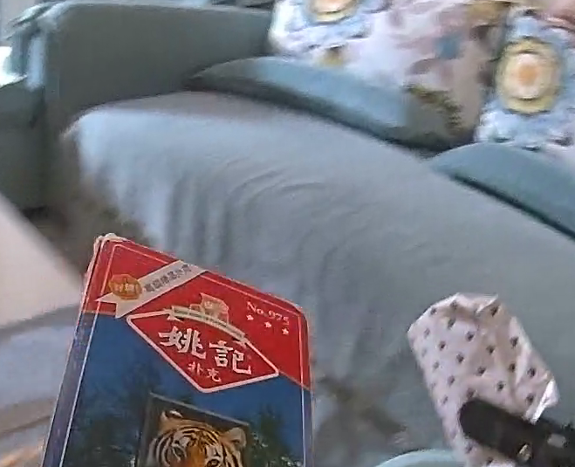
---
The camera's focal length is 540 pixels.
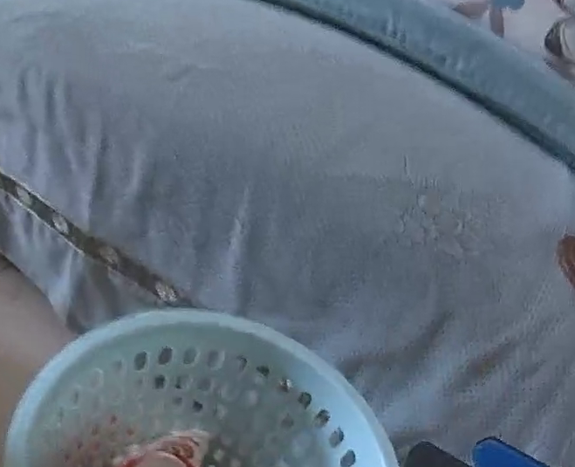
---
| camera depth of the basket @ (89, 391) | 35.7 centimeters |
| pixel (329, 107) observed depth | 55.4 centimeters |
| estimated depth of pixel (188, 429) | 45.3 centimeters |
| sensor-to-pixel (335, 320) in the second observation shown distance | 49.9 centimeters |
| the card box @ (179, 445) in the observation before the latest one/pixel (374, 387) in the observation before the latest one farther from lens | pixel (374, 387) in the observation before the latest one |
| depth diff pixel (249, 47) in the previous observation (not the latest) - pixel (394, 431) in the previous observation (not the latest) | 80.4 centimeters |
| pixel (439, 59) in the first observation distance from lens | 116.3 centimeters |
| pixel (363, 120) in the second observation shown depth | 55.5 centimeters |
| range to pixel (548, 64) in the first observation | 100.6 centimeters |
